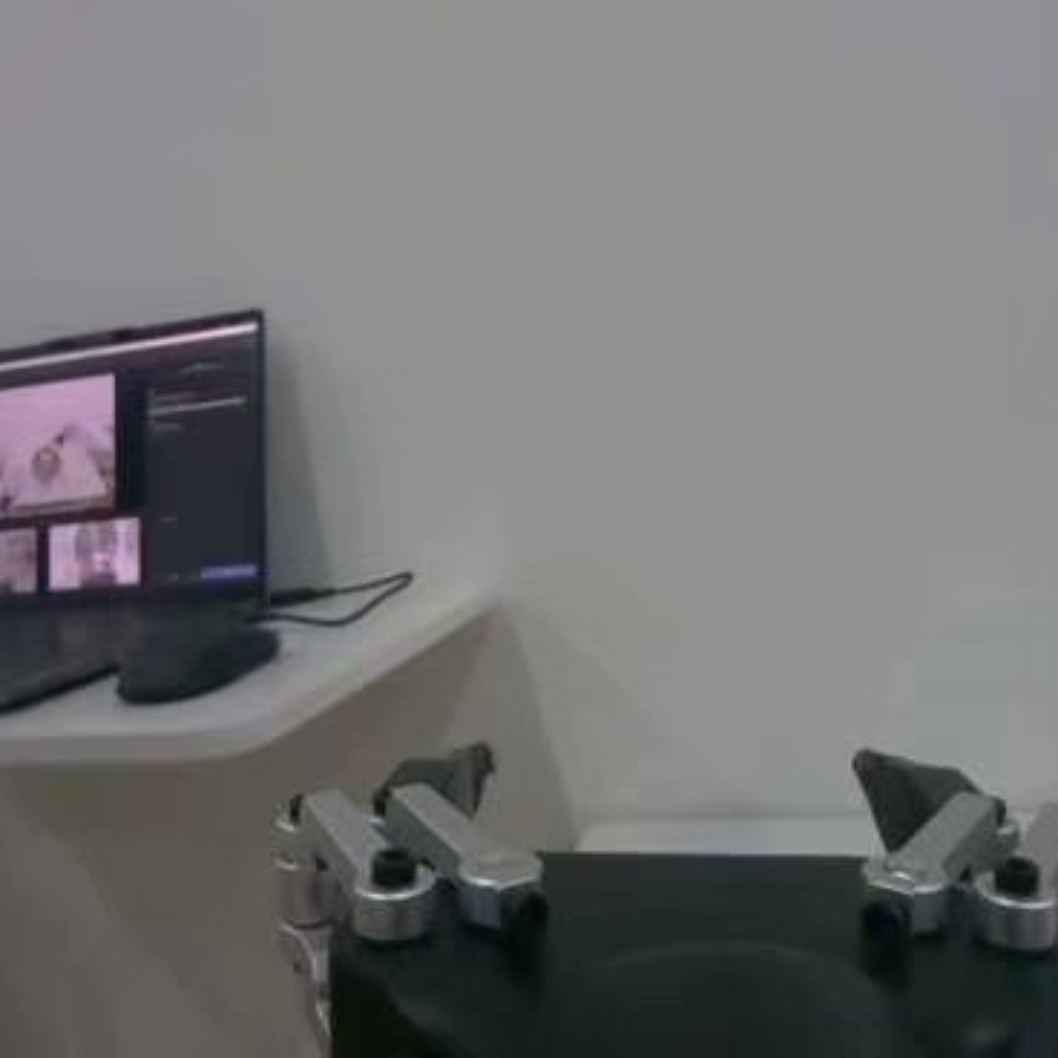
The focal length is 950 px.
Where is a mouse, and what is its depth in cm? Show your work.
Position in the image: (194, 651)
Opposite edges: (122, 662), (277, 651)
Apparent span = √((277 − 122)² + (662 − 651)²) = 155 px
Actual span ≈ 8.9 cm
Distance = focal length × actual span / apparent span = 950 × 8.9 / 155 = 54.5 cm
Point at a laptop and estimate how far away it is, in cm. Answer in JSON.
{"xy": [99, 475], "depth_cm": 83.0}
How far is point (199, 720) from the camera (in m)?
0.498
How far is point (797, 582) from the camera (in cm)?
74.8
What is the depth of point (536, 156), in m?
0.764
